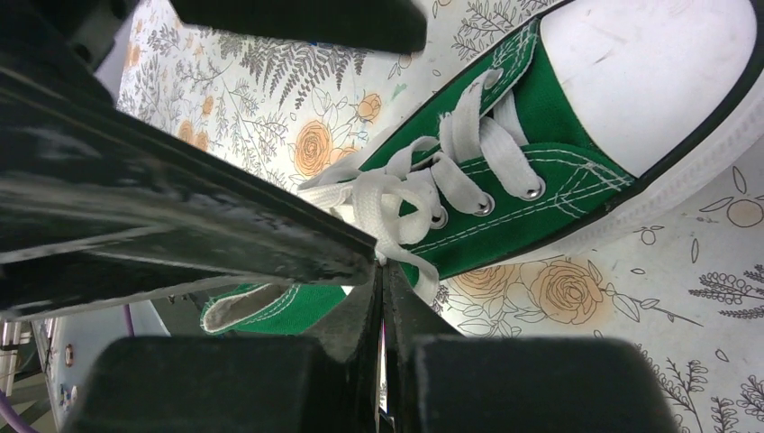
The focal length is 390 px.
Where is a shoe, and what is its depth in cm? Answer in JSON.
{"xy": [600, 115], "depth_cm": 11.9}
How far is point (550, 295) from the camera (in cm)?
16.9
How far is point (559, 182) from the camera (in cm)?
12.7
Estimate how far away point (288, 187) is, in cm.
29.3
